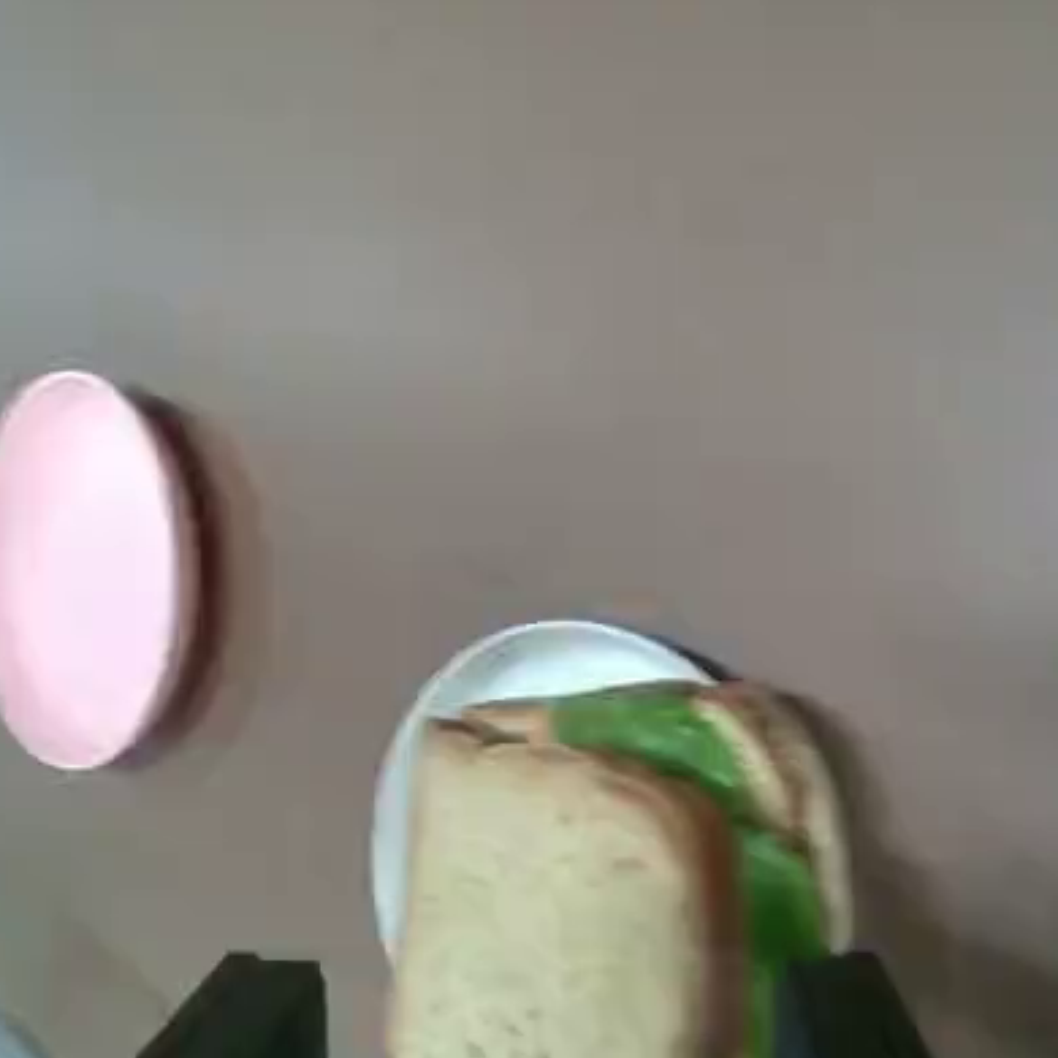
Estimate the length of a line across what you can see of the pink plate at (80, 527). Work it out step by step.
Actual size ≈ 19.6 cm
Edge pixels: (82, 373), (82, 769)
Size in pixels = 769 - 373 = 396 px
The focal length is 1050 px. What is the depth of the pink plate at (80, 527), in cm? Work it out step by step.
Distance = focal length × actual size / size in pixels = 1050 × 19.6 / 396 = 52.0 cm
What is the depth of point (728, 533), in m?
0.333
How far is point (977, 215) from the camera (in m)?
0.285
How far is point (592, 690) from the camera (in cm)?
32.9
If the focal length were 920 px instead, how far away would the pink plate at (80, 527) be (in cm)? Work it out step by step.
Distance = focal length × actual size / size in pixels = 920 × 19.6 / 396 = 45.5 cm
